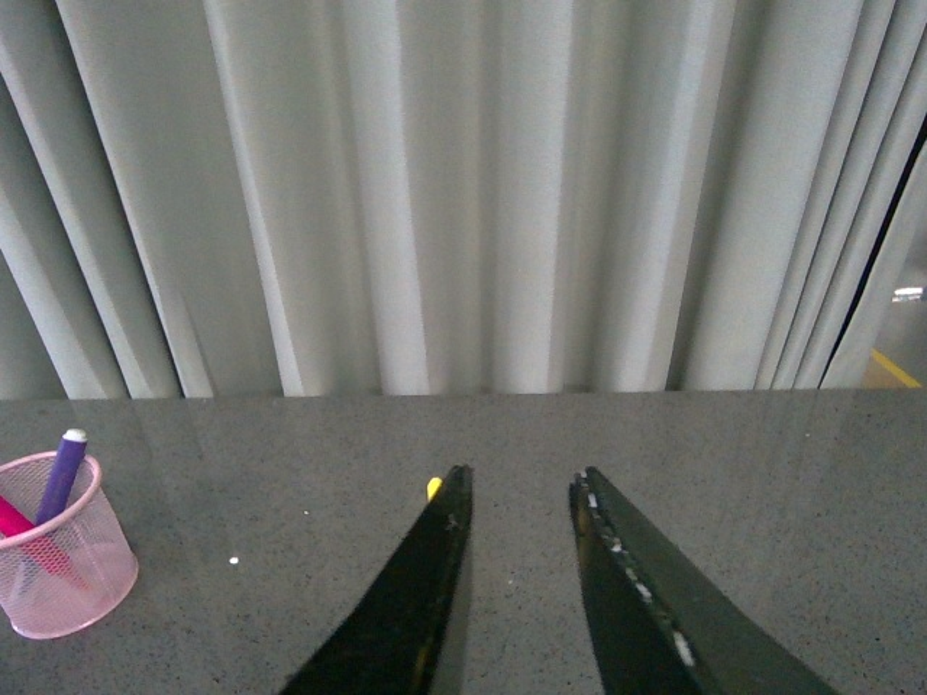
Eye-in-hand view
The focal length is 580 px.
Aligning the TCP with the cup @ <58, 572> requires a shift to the left.
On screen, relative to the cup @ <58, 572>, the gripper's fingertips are higher.
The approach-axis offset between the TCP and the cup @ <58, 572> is 0.17 m.
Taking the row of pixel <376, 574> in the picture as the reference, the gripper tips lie above it.
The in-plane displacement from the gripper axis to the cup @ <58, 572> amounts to 0.27 m left and 0.24 m down.
